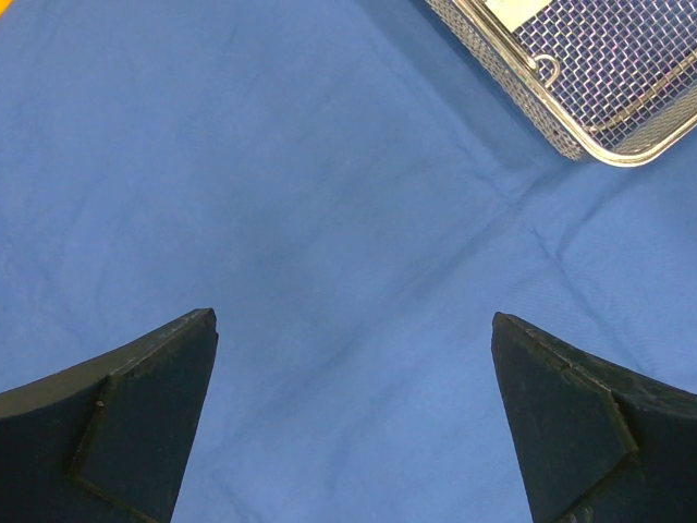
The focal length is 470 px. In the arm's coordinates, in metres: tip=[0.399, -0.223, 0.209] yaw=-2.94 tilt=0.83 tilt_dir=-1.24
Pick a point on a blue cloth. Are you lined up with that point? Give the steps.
Blue cloth: pixel (266, 160)
Going straight down, the gripper lands at: (391, 275)
Error right in the image ≈ -0.089 m
Error up in the image ≈ 0.082 m
Image right, in the arm's axes = (cos(yaw), sin(yaw)) = (cos(-2.94), sin(-2.94)) = (-0.980, -0.200)
Image up, in the arm's axes = (-sin(yaw), cos(yaw)) = (0.200, -0.980)
Move = error right · image right + error up · image up = -0.089 · (-0.980, -0.200) + 0.082 · (0.200, -0.980) = (0.104, -0.063) m
Target = tip + move = (0.399, -0.223) + (0.104, -0.063) = (0.503, -0.286) m
Distance to move = √(0.104² + (-0.063)²) = 0.122 m
Lined up (within 0.02 m)? 0.122 ≥ 0.02, so no
